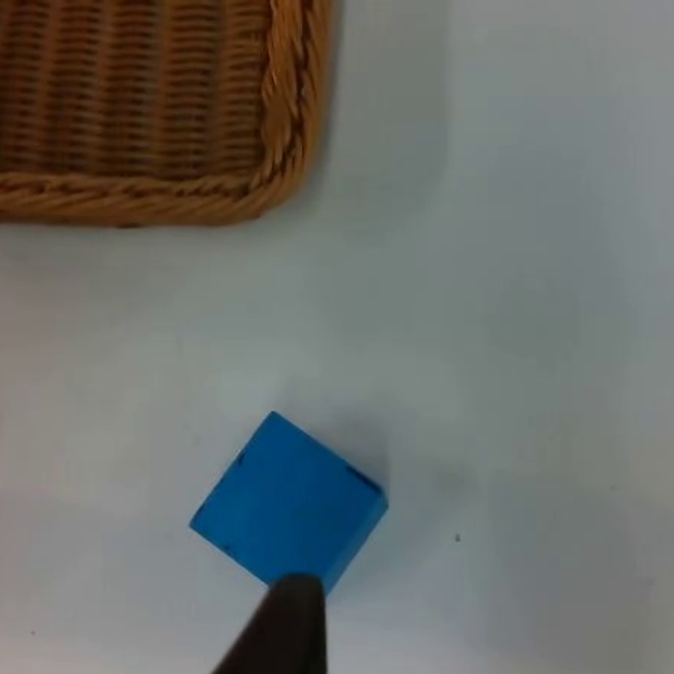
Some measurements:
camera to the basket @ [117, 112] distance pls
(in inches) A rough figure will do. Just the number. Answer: 16
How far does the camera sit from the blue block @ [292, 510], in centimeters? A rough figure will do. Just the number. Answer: 32
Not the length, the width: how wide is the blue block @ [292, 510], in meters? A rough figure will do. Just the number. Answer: 0.05
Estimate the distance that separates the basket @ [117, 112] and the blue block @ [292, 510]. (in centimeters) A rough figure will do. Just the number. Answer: 20
